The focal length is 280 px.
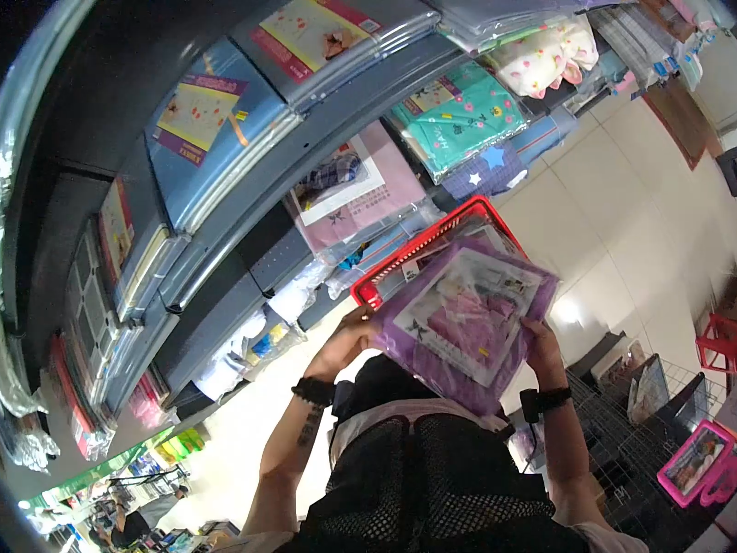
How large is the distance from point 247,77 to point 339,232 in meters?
0.394

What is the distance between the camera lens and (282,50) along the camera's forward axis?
0.293m

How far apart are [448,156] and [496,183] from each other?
35.8 cm

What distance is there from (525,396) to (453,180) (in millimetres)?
683

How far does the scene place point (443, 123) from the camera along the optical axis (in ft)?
1.811

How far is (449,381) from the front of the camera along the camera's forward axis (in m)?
0.441

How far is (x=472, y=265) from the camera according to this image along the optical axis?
0.598 metres

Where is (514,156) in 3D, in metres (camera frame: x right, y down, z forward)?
(0.485, -0.408, 0.804)

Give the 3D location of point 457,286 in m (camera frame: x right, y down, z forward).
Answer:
(0.183, 0.020, 0.565)

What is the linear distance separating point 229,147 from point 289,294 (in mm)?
747

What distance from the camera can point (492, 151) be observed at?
2.532 ft

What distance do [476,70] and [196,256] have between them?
0.748 m

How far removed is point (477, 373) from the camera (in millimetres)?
442

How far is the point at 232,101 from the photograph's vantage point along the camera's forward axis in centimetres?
30.7

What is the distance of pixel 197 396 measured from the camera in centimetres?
124.5

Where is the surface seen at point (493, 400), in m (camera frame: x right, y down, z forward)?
(0.216, 0.219, 0.426)

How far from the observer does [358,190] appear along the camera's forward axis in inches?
24.40
